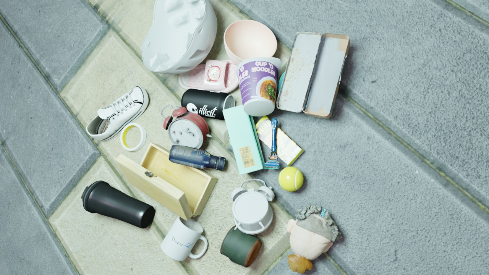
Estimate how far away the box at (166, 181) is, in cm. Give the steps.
Edge pixels: (119, 154), (206, 203)
Actual size ~ 29.3 cm
Size in the image = sqrt((206 - 119)**2 + (203 - 154)**2) = 100 px
Focal length ~ 350 px
Distance from the camera = focal length * actual size / size in the image = 350 * 29.3 / 100 = 102.5 cm
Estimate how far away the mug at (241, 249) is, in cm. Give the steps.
Edge pixels: (224, 238), (257, 255)
Actual size ~ 10.0 cm
Size in the image = sqrt((257 - 224)**2 + (255 - 238)**2) = 37 px
Distance from the camera = focal length * actual size / size in the image = 350 * 10.0 / 37 = 94.6 cm
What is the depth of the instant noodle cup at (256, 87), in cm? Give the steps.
Edge pixels: (259, 57), (259, 116)
Actual size ~ 15.9 cm
Size in the image = 116 - 57 = 59 px
Distance from the camera = focal length * actual size / size in the image = 350 * 15.9 / 59 = 94.3 cm
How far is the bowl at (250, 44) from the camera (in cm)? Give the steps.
Edge pixels: (224, 42), (277, 42)
Actual size ~ 15.2 cm
Size in the image = 277 - 224 = 53 px
Distance from the camera = focal length * actual size / size in the image = 350 * 15.2 / 53 = 100.4 cm
